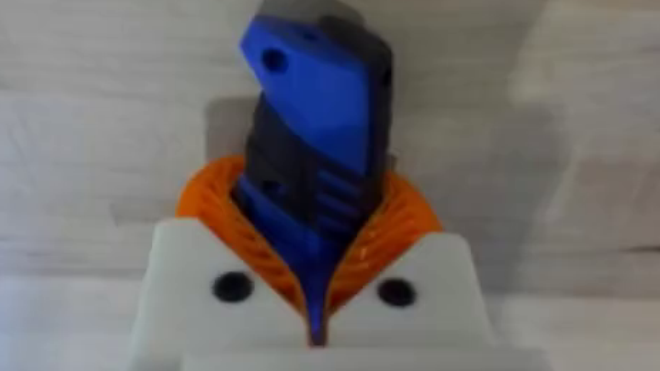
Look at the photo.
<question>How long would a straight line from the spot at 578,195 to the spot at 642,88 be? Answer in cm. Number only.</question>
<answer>4.9</answer>
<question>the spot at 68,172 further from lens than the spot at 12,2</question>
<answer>yes</answer>
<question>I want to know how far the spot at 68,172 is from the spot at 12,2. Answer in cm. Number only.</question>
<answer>6.4</answer>
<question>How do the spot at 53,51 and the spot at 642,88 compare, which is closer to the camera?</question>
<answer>spot at 53,51</answer>
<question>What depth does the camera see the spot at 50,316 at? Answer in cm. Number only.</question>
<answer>23.5</answer>
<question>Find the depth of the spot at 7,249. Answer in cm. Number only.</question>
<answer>21.0</answer>
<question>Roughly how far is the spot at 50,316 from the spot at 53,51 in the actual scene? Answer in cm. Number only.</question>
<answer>13.1</answer>
